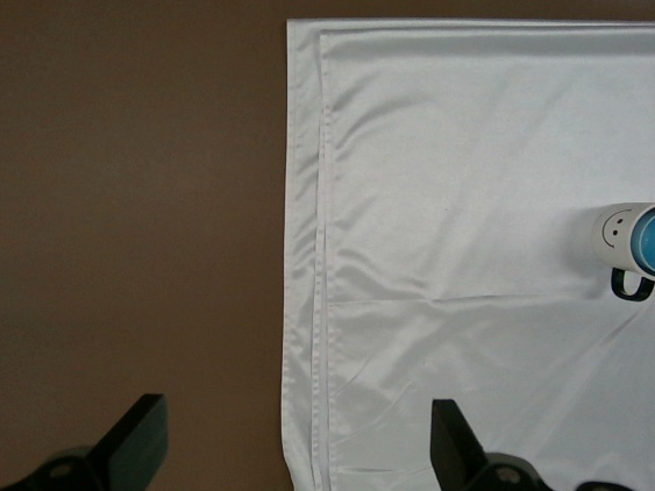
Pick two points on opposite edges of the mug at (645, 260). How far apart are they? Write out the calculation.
True span ~ 11.3 cm
Endpoints: (642, 203), (648, 296)
Apparent span = sqrt((648 - 642)**2 + (296 - 203)**2) = 93 px
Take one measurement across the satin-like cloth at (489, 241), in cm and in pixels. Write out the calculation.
True span ~ 57.9 cm
Endpoints: (489, 22), (489, 449)
Apparent span = 449 - 22 = 427 px
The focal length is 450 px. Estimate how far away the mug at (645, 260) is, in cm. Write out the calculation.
Distance from the camera = focal length * true span / apparent span = 450 * 11.3 / 93 = 54.7 cm
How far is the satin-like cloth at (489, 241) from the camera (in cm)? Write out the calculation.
Distance from the camera = focal length * true span / apparent span = 450 * 57.9 / 427 = 61.0 cm
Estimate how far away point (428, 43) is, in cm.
58.0
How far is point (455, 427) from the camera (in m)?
0.129
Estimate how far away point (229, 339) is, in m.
0.629
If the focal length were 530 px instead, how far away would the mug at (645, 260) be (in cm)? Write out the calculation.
Distance from the camera = focal length * true span / apparent span = 530 * 11.3 / 93 = 64.4 cm
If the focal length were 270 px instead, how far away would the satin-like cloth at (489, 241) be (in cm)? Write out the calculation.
Distance from the camera = focal length * true span / apparent span = 270 * 57.9 / 427 = 36.6 cm
